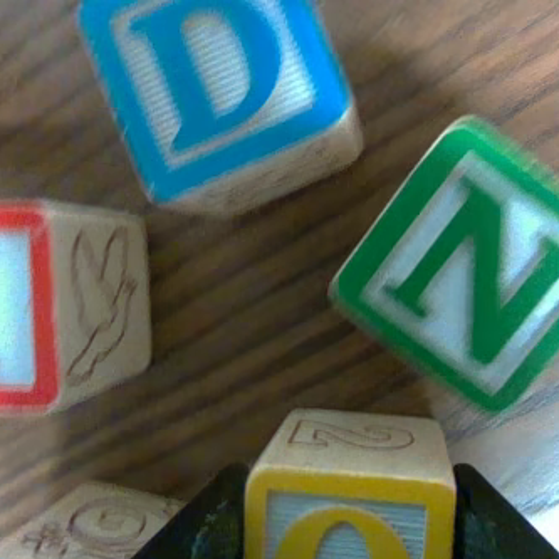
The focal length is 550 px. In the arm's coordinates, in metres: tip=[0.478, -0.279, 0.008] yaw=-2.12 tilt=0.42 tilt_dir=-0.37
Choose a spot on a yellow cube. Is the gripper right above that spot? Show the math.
Yellow cube: at (351, 477)
Spot straight below the gripper: (337, 495)
Error right in the image ~ 0.004 m
Error up in the image ~ 0.011 m
Image right, in the arm's axes = (cos(yaw), sin(yaw)) = (cos(-2.12), sin(-2.12)) = (-0.522, -0.853)
Image up, in the arm's axes = (-sin(yaw), cos(yaw)) = (0.853, -0.522)
Move = error right * image right + error up * image up = 0.004 * (-0.522, -0.853) + 0.011 * (0.853, -0.522) = (0.007, -0.009) m
New position = tip + move = (0.478, -0.279) + (0.007, -0.009) = (0.485, -0.288) m
Length of the move = sqrt(0.007**2 + (-0.009)**2) = 0.011 m
Lined up (within 0.02 m)? 0.011 < 0.02, so yes
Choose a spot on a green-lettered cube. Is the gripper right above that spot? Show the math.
Green-lettered cube: at (485, 262)
Spot straight below the gripper: (337, 495)
Error right in the image ~ 0.021 m
Error up in the image ~ 0.040 m
Image right, in the arm's axes = (cos(yaw), sin(yaw)) = (cos(-2.12), sin(-2.12)) = (-0.522, -0.853)
Image up, in the arm's axes = (-sin(yaw), cos(yaw)) = (0.853, -0.522)
Move = error right * image right + error up * image up = 0.021 * (-0.522, -0.853) + 0.040 * (0.853, -0.522) = (0.023, -0.039) m
New position = tip + move = (0.478, -0.279) + (0.023, -0.039) = (0.501, -0.318) m
Length of the move = sqrt(0.023**2 + (-0.039)**2) = 0.045 m
Lined up (within 0.02 m)? 0.045 >= 0.02, so no
